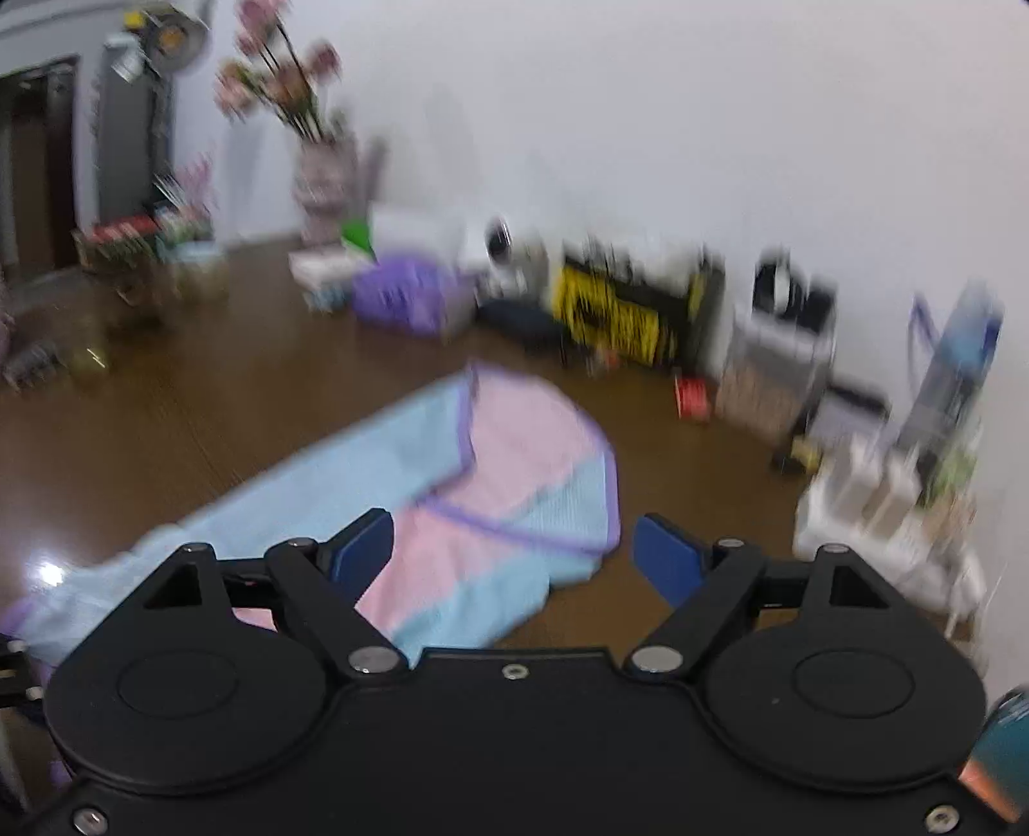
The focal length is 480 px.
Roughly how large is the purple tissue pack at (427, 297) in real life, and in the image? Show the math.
True size ≈ 16.2 cm
Edge pixels: (355, 277), (474, 310)
Apparent size = sqrt((474 - 355)^2 + (310 - 277)^2) = 123 px
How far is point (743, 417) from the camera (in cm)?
49.4
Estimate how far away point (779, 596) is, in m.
0.077
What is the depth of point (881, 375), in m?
0.447
